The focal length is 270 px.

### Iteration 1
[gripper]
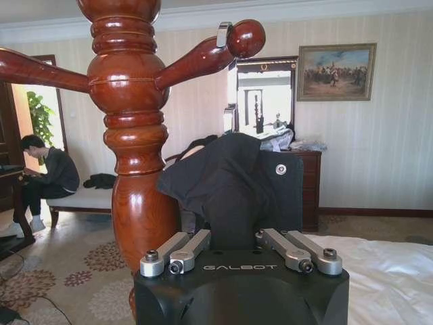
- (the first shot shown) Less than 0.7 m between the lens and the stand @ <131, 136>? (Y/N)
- Y

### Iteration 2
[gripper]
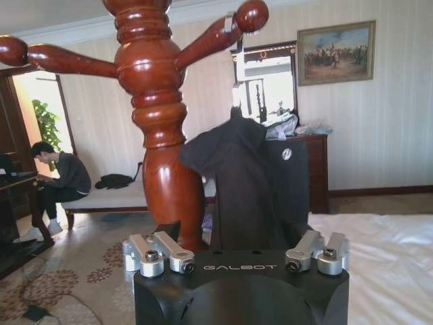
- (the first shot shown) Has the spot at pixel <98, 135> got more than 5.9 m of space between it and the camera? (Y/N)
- N
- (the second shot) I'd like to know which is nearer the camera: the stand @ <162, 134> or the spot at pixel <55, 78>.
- the stand @ <162, 134>

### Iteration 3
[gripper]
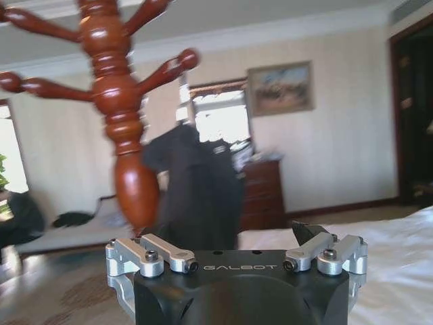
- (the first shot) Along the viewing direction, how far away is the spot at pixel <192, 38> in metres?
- about 3.22 m
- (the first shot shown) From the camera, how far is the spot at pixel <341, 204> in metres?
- about 3.35 m
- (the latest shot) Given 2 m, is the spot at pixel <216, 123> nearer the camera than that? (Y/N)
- N
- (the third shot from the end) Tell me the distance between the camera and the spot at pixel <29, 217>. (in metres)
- about 3.03 m
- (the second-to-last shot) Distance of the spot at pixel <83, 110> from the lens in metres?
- about 3.71 m
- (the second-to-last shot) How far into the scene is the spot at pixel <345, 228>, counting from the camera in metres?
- about 1.36 m
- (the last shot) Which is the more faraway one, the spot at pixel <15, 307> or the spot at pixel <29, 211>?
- the spot at pixel <29, 211>
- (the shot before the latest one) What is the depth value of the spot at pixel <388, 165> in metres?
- about 3.22 m
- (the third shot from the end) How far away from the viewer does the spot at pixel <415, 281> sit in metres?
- about 1.08 m
